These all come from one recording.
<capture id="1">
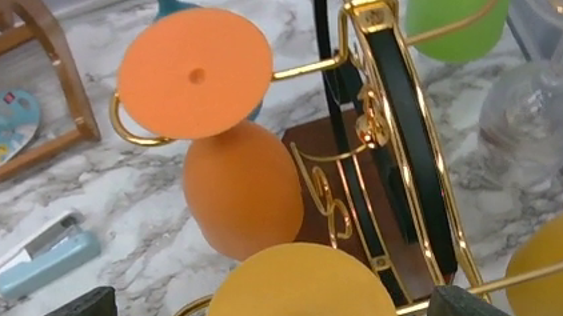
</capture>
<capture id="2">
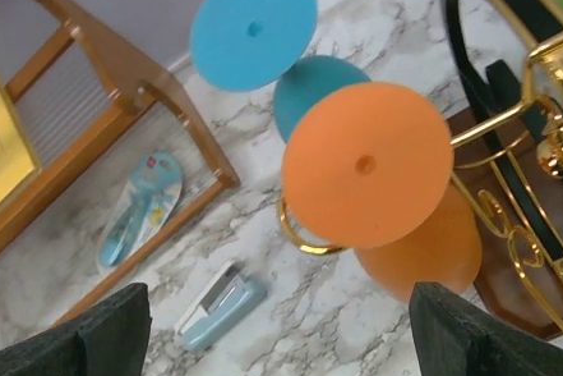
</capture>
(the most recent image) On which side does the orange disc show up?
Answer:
Right
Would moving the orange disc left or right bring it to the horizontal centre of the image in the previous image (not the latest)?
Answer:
Right
